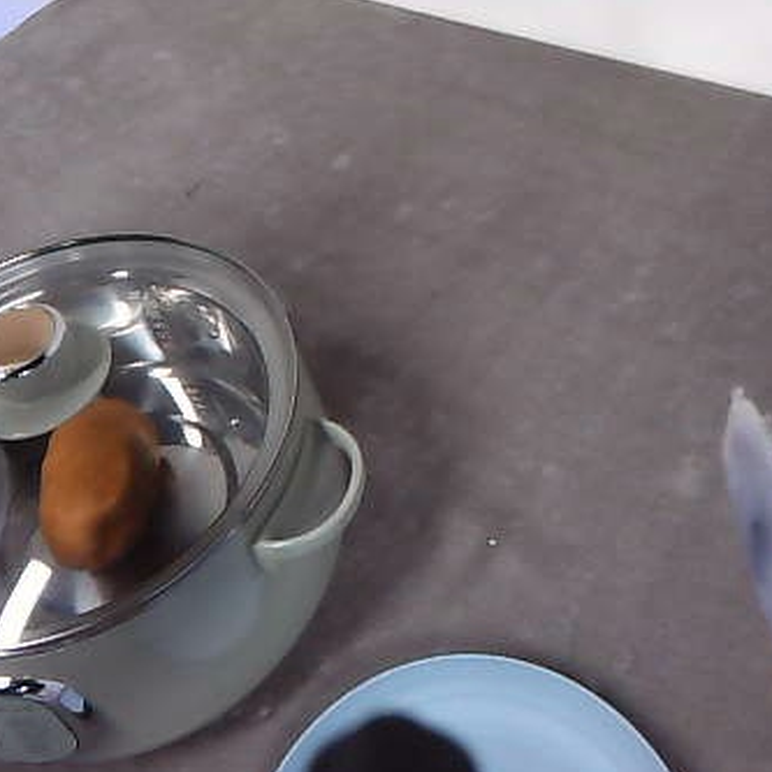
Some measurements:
gripper-frame offset to the plate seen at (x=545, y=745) (cm)? Digits only. Positive means right and down and forward.
(+8.0, +32.3, +25.6)
Quick one: is the brown potato leftward of the tool tip? Reply YES or NO.
YES
Is it an upward or downward move in the gripper's image to point at the brown potato?
down
i need the depth for the brown potato
Give it in cm. Digits only.
51.0
